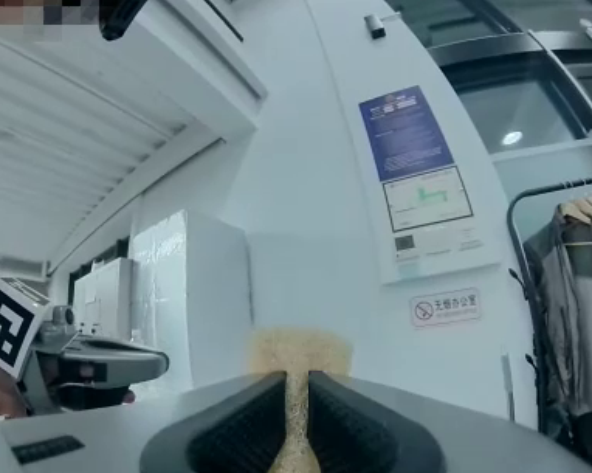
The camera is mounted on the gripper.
**depth from camera for pixel x=248, y=227
Roughly is fine.**
approx. 1.21 metres

**Does the gap between the lens and pixel x=341, y=132 exceed 2.2 metres?**
no

**dist pixel x=341, y=132 to pixel x=488, y=129? Roughly is fine.**
approx. 0.85 metres

**does pixel x=148, y=211 sit closer to the lens than pixel x=476, y=369 does**
no

